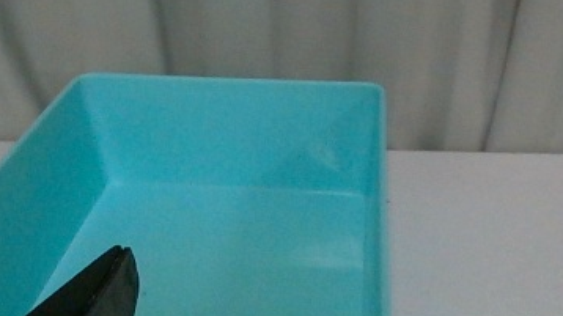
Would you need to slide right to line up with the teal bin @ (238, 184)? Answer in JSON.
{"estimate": false}
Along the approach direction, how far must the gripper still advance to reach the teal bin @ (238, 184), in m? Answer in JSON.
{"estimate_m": 0.350}
